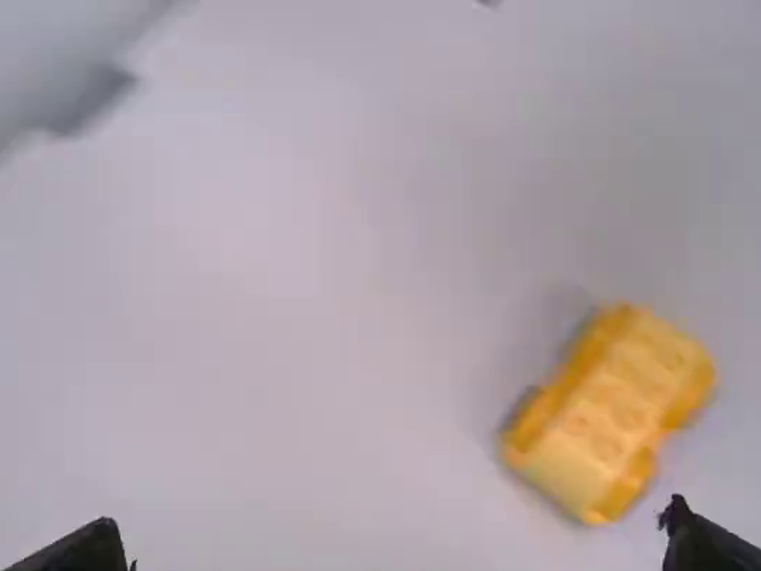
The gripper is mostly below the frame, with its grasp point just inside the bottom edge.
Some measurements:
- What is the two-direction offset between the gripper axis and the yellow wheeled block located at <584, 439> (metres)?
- It's 0.076 m to the right and 0.059 m down.
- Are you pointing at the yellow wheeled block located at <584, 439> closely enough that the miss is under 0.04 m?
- no
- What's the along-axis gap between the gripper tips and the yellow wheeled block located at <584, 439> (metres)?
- 0.112 m from the fingertips.
